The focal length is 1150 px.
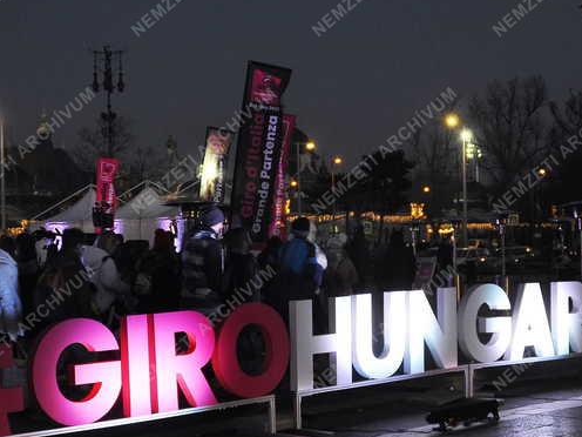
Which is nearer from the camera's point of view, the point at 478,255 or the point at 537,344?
the point at 537,344

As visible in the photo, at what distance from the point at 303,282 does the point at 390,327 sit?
46.5 inches

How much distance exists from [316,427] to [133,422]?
7.99 ft

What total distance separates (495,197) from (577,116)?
7198 millimetres

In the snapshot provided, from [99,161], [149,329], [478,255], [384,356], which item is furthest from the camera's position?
[478,255]

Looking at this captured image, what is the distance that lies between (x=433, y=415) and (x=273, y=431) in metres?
1.57

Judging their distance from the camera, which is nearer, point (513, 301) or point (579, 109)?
point (513, 301)

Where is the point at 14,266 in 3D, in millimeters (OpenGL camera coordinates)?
(-2600, -453, -10991)

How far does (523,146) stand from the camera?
59765mm

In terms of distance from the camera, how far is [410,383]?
14.0m

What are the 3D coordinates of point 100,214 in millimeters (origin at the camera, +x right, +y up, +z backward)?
(-4946, 96, -30266)

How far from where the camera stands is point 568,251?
46370 millimetres

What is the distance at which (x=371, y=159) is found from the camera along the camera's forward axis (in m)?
65.8

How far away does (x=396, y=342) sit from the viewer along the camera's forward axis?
12.2 metres

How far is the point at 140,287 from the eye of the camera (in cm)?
1276

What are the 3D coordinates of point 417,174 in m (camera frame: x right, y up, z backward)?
(8.45, 2.95, -76.92)

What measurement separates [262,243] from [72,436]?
532 centimetres

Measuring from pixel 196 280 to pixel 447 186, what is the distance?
62.2m

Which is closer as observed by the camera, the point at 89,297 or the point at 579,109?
the point at 89,297

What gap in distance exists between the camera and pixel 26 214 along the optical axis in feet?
186

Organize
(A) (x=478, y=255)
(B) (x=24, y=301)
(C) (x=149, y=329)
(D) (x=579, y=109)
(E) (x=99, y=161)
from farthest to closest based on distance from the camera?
(D) (x=579, y=109), (A) (x=478, y=255), (E) (x=99, y=161), (B) (x=24, y=301), (C) (x=149, y=329)

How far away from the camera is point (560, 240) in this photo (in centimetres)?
5371

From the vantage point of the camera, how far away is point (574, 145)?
58.1 metres
